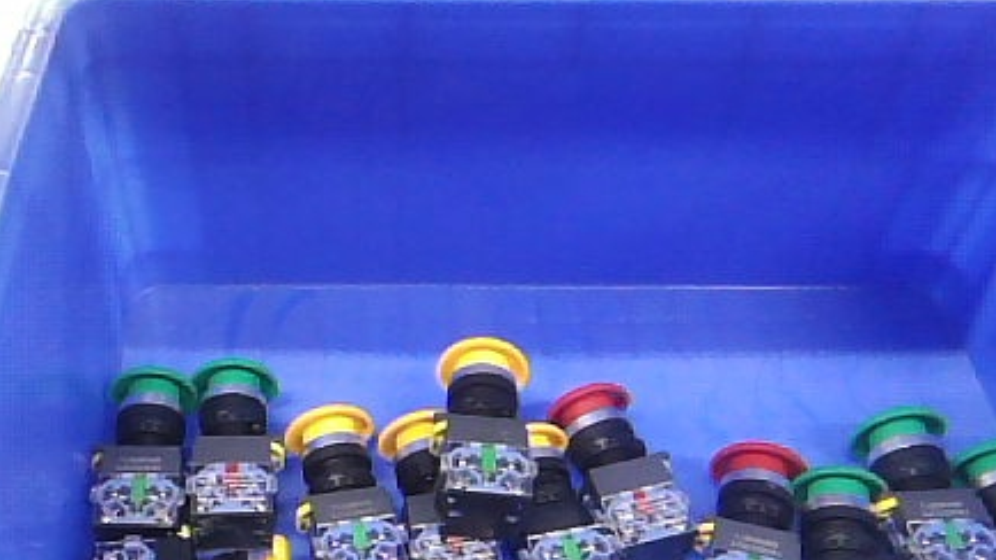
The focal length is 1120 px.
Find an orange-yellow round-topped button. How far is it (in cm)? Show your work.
Position in the image: (476, 350)
Endpoints: (439, 362), (528, 362)
Size in the image = 528 - 439 = 89 px
Real size ≈ 3.7 cm
Distance from the camera = focal length · real size / size in the image = 1120 · 3.7 / 89 = 46.6 cm
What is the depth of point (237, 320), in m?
0.545
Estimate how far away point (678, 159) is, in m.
0.500
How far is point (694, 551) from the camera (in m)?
0.463
